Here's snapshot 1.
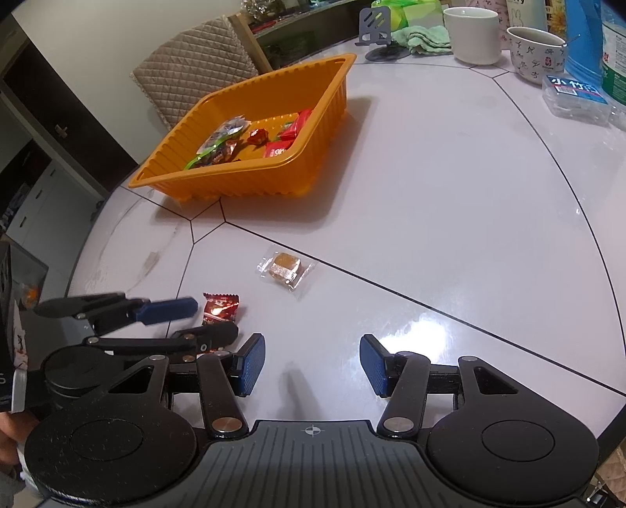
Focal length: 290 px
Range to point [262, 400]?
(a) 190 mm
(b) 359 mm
a

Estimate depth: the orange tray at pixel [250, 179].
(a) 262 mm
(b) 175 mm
a

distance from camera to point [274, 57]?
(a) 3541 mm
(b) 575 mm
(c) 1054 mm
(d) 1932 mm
c

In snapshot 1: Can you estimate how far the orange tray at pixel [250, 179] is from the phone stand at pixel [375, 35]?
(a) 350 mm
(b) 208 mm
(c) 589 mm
a

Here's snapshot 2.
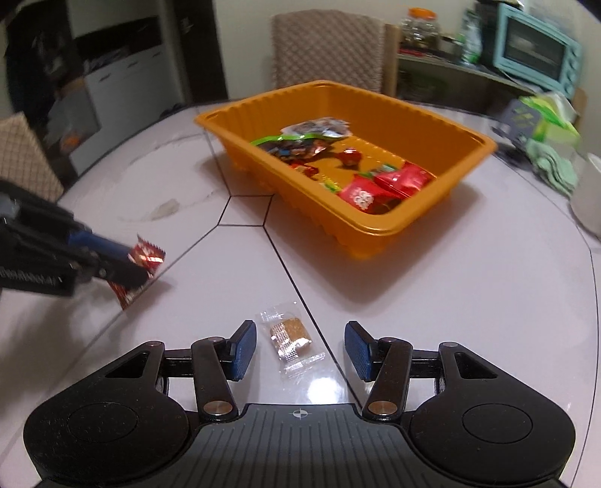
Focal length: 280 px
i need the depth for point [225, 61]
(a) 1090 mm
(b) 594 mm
a

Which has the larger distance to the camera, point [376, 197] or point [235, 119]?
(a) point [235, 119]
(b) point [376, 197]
a

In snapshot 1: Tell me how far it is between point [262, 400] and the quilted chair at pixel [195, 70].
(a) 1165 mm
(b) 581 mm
a

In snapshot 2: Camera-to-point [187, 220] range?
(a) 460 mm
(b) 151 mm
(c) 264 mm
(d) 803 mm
c

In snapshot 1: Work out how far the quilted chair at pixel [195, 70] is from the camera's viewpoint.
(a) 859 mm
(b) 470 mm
a

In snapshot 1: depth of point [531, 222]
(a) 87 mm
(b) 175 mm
b

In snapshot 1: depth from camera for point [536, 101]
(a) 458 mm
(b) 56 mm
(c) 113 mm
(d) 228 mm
d

